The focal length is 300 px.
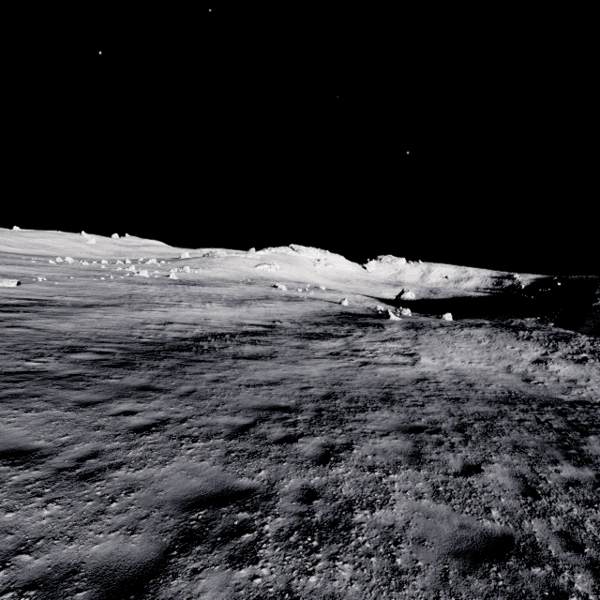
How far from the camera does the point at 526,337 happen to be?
24844mm

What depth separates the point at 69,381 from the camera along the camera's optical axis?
9406 millimetres

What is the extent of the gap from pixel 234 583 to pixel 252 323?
2284 cm

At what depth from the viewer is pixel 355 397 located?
10.8 meters

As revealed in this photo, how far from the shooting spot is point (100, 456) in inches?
222

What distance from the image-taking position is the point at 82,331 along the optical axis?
16.8m

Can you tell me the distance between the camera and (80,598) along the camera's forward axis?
3098 millimetres

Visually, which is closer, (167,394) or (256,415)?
(256,415)

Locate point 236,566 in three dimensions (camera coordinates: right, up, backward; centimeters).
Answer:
(-77, -325, -365)

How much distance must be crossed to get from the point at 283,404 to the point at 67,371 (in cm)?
756

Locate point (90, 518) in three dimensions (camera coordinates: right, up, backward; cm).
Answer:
(-289, -302, -414)

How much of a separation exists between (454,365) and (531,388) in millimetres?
4084

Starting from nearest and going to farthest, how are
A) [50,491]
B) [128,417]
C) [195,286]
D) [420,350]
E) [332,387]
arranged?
[50,491], [128,417], [332,387], [420,350], [195,286]

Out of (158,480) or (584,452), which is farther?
(584,452)

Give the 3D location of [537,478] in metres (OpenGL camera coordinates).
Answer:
(5.14, -3.86, -6.49)

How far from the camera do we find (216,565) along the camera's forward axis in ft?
11.9

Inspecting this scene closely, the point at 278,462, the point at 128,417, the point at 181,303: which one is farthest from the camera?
the point at 181,303

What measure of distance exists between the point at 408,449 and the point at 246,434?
12.8ft

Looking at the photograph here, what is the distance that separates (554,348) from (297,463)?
80.5 ft

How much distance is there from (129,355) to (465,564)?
1328 centimetres

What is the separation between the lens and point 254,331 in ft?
74.4

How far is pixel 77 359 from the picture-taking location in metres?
11.8

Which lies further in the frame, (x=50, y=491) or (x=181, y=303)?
(x=181, y=303)
